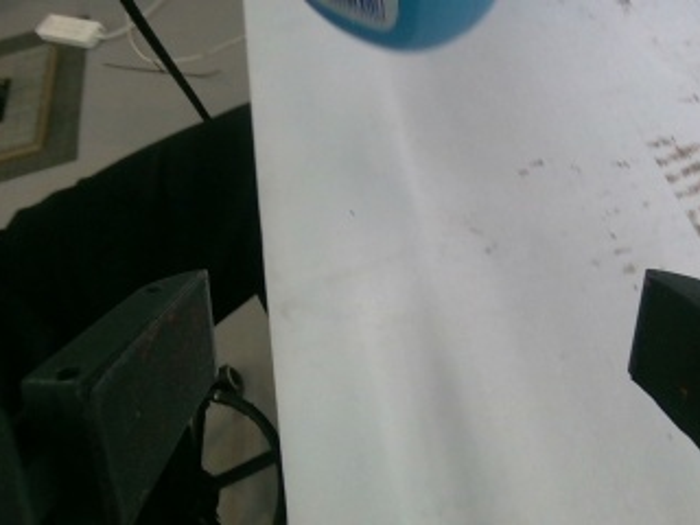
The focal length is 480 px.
point (574, 265) depth: 23.3cm
point (3, 368) depth estimate: 36.1cm
point (539, 213) camera distance: 24.9cm
